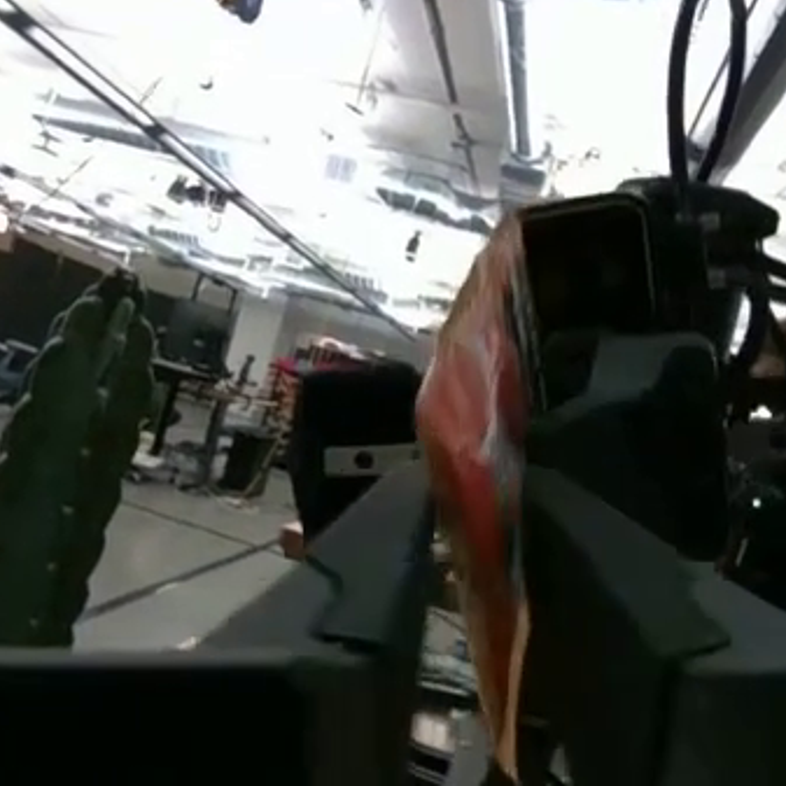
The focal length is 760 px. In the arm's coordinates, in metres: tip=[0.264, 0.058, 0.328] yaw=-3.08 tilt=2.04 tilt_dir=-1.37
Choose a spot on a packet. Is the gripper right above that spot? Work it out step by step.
Packet: pixel (486, 416)
Going straight down, the gripper lands at: (490, 504)
Gap right in the image ~ -0.005 m
Gap up in the image ~ -0.013 m, ignoring height (the point only appears above the landing spot because of the viewpoint)
Image right, in the arm's axes = (cos(yaw), sin(yaw)) = (cos(-3.08), sin(-3.08)) = (-0.998, -0.062)
Image up, in the arm's axes = (-sin(yaw), cos(yaw)) = (0.062, -0.998)
Move = gap right * image right + gap up * image up = -0.005 * (-0.998, -0.062) + (-0.013) * (0.062, -0.998) = (0.004, 0.013) m
Goal = tip + move = (0.264, 0.058) + (0.004, 0.013) = (0.268, 0.071) m
Length of the move = sqrt(0.004**2 + 0.013**2) = 0.014 m
Lined up (within 0.02 m)? 0.014 < 0.02, so yes
